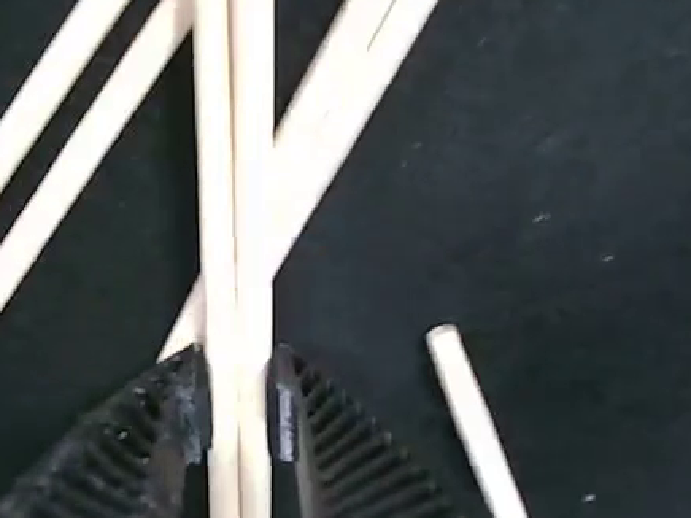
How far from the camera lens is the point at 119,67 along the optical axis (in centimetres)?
11.6

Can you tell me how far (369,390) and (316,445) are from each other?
33 mm

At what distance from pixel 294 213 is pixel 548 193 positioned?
45 mm

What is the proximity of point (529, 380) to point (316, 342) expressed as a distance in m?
0.042

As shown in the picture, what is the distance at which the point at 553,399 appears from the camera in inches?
5.63

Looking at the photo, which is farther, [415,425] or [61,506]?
[415,425]

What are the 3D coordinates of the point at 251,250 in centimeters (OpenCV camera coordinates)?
(-1.6, -0.2, 12.3)

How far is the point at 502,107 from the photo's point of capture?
0.126 m

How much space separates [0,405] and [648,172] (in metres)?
0.125

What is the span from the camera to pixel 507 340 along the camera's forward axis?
0.139 meters

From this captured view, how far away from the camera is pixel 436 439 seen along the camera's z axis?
143mm

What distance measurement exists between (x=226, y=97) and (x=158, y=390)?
0.160 ft

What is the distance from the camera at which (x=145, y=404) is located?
0.110m

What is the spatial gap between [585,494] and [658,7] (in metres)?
0.093

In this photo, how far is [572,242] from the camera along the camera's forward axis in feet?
0.441

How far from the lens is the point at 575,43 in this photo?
12.5cm

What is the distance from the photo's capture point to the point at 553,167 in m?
0.130

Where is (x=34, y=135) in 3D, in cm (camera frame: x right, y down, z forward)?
(-5.2, -2.1, 11.7)

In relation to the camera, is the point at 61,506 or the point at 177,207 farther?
the point at 177,207

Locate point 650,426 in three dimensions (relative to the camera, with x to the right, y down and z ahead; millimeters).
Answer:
(60, 33, 147)

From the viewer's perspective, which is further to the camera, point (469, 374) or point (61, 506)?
point (469, 374)
